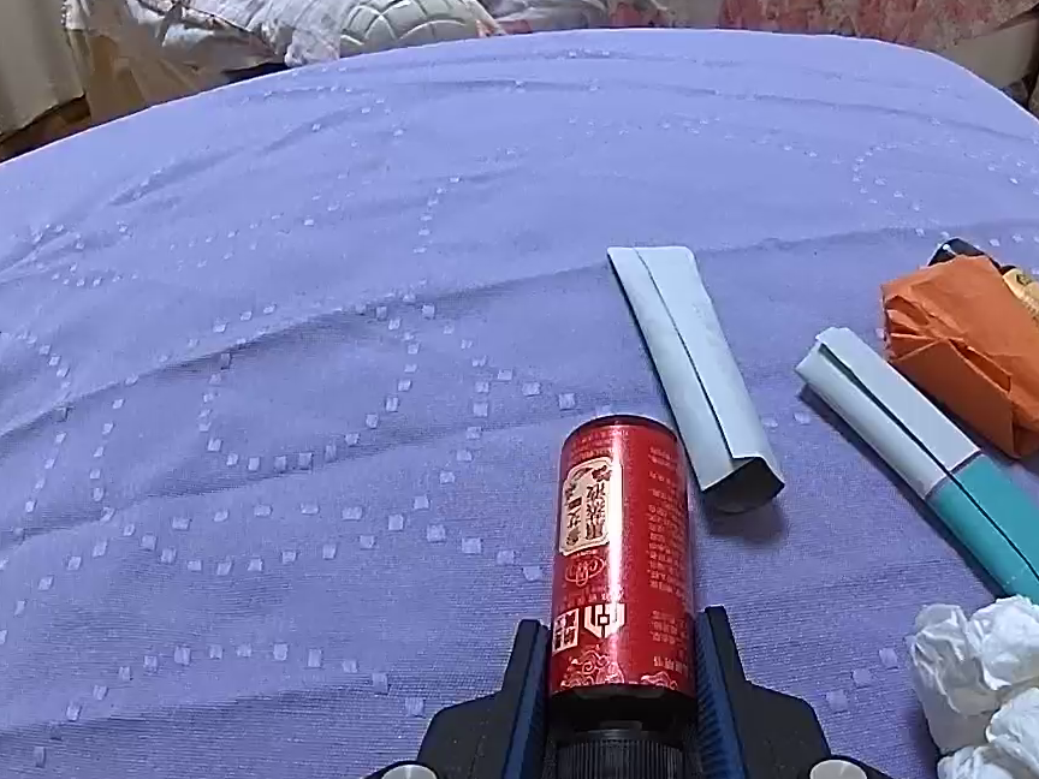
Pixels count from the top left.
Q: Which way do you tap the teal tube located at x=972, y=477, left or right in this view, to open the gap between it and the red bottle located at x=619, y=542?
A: Right
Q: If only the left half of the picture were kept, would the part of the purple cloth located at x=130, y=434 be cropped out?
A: No
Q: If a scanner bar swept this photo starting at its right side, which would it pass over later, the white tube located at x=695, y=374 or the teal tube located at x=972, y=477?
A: The white tube
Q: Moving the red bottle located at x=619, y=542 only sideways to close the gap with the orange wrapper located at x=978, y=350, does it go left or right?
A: Right
